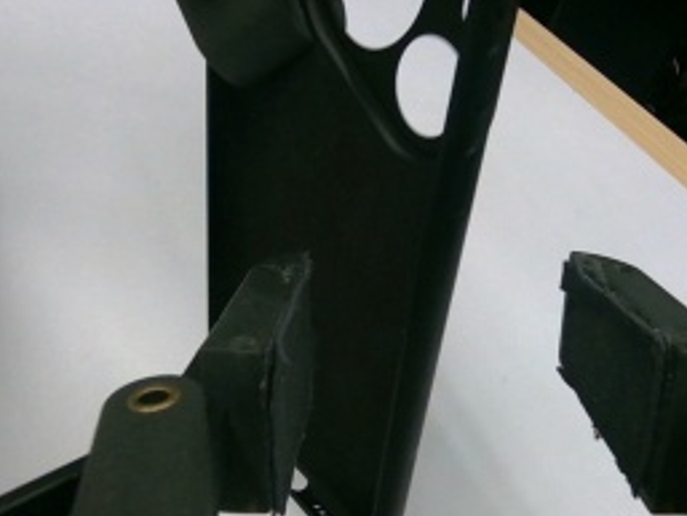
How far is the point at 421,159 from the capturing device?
103mm

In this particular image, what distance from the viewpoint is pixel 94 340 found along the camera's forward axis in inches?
9.36

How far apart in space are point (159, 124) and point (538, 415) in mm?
255

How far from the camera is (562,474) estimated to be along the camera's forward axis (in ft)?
0.756

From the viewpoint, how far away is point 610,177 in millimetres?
389

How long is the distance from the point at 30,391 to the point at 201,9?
164 mm

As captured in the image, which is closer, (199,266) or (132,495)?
(132,495)

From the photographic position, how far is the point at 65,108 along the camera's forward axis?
332 mm

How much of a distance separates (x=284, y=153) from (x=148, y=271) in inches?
6.26

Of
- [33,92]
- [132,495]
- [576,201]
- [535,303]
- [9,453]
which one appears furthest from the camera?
[576,201]

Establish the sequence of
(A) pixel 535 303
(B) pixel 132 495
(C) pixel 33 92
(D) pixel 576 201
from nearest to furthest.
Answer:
(B) pixel 132 495
(A) pixel 535 303
(C) pixel 33 92
(D) pixel 576 201

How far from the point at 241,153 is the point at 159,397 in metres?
0.081

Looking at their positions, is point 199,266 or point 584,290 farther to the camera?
point 199,266

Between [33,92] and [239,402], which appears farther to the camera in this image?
[33,92]

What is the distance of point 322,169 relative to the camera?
121mm

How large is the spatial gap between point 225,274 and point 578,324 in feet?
0.307

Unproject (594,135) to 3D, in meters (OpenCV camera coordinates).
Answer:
(0.191, -0.094, 0.426)

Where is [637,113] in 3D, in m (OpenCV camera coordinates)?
(0.268, -0.132, 0.508)

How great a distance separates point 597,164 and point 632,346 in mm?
358

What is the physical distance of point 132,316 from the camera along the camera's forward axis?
0.248 metres

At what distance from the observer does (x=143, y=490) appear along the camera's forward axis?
5.3 centimetres

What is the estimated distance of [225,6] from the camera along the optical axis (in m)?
0.117

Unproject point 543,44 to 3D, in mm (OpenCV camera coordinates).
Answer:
(203, -216, 571)
